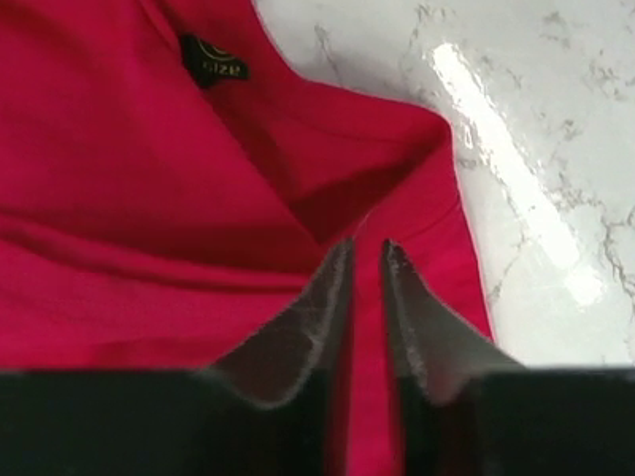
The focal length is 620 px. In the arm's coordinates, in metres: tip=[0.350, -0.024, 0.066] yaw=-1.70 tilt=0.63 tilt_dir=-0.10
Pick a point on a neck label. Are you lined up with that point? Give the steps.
Neck label: at (215, 61)
Going straight down, the gripper lands at: (371, 201)
Offset right in the image ≈ -0.046 m
Offset up in the image ≈ 0.043 m
Image right, in the arm's axes = (cos(yaw), sin(yaw)) = (cos(-1.70), sin(-1.70)) = (-0.129, -0.992)
Image up, in the arm's axes = (-sin(yaw), cos(yaw)) = (0.992, -0.129)
Move = offset right · image right + offset up · image up = -0.046 · (-0.129, -0.992) + 0.043 · (0.992, -0.129) = (0.049, 0.040) m
Goal = tip + move = (0.350, -0.024) + (0.049, 0.040) = (0.399, 0.016) m
Length of the move = √(0.049² + 0.040²) = 0.063 m
Lined up (within 0.02 m)? 0.063 ≥ 0.02, so no
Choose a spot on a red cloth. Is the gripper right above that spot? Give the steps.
Red cloth: at (29, 108)
Going straight down, the gripper lands at: (371, 201)
Offset right in the image ≈ -0.105 m
Offset up in the image ≈ 0.030 m
Image right, in the arm's axes = (cos(yaw), sin(yaw)) = (cos(-1.70), sin(-1.70)) = (-0.129, -0.992)
Image up, in the arm's axes = (-sin(yaw), cos(yaw)) = (0.992, -0.129)
Move = offset right · image right + offset up · image up = -0.105 · (-0.129, -0.992) + 0.030 · (0.992, -0.129) = (0.043, 0.100) m
Goal = tip + move = (0.350, -0.024) + (0.043, 0.100) = (0.393, 0.076) m
Length of the move = √(0.043² + 0.100²) = 0.109 m
Lined up (within 0.02 m)? 0.109 ≥ 0.02, so no
